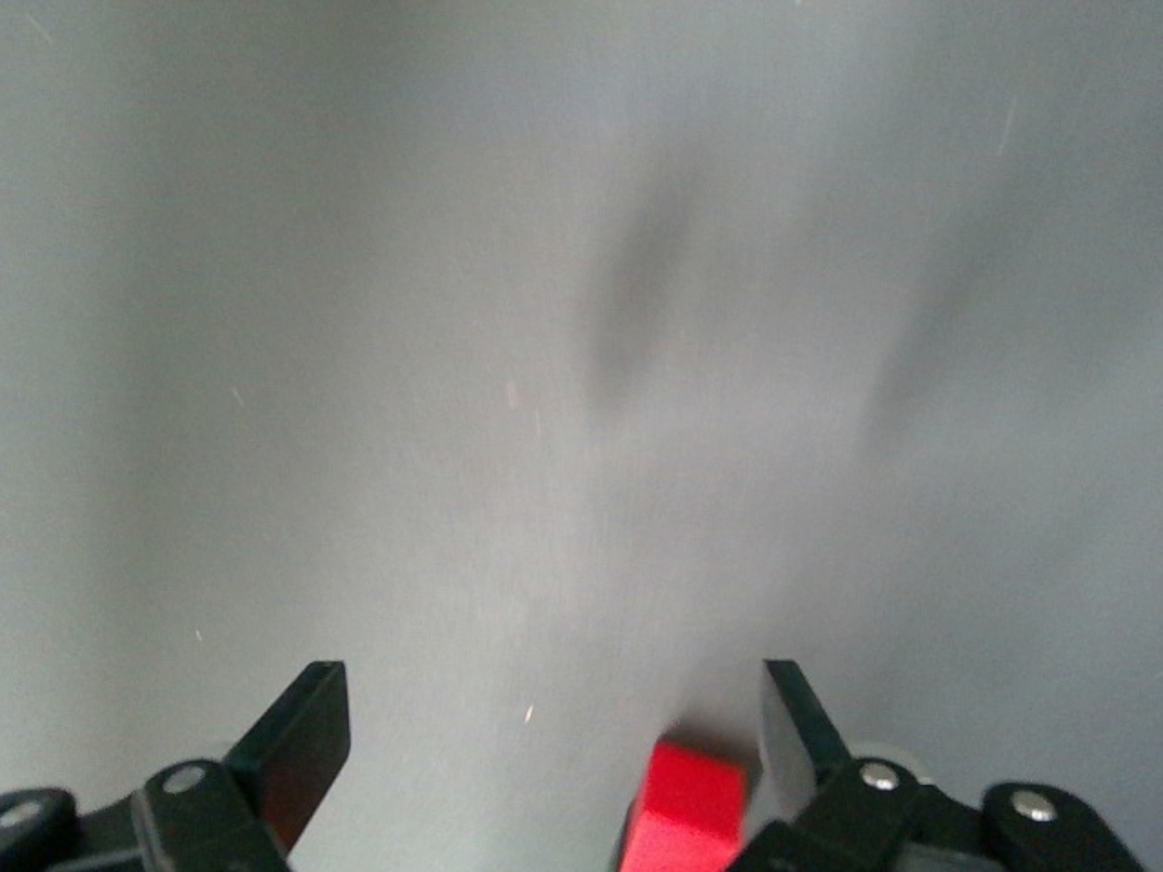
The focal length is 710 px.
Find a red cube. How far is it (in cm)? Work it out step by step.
Location: (691, 807)
Edges: (635, 800), (741, 826)
Span in pixels = √((741 − 635)² + (826 − 800)²) = 109 px
Physical span ≈ 3.7 cm
Depth = focal length × physical span ÷ span in pixels = 710 × 3.7 ÷ 109 = 24.1 cm
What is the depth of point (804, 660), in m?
0.248
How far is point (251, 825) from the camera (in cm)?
8.8
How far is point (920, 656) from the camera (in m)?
0.240
